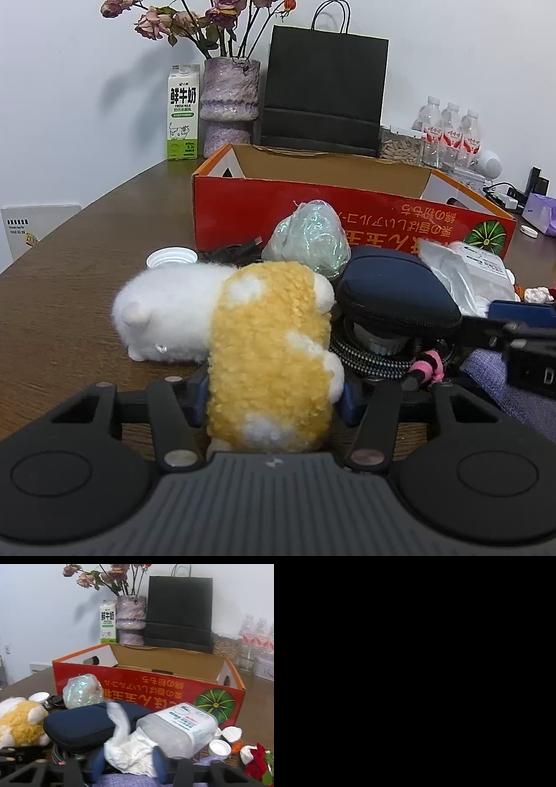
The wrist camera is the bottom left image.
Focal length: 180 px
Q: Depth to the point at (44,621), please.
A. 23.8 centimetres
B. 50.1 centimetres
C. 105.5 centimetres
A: C
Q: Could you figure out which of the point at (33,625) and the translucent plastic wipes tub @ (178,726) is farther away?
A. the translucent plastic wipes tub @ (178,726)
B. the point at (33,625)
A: B
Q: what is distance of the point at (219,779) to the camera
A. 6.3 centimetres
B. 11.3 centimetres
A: A
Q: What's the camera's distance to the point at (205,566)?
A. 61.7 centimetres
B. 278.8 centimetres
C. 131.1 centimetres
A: A
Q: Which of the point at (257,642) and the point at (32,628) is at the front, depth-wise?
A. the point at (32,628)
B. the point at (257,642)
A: B
